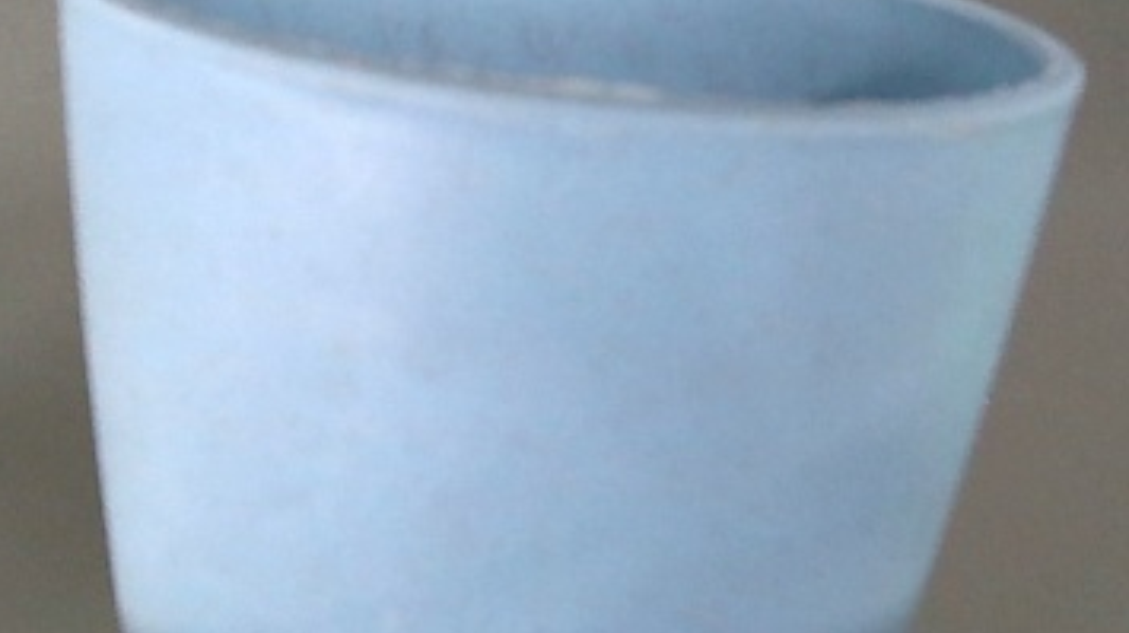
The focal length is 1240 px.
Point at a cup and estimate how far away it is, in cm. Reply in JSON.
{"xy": [551, 278], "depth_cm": 7.6}
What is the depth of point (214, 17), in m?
0.125
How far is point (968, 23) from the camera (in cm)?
13.0
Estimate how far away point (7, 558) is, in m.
0.528
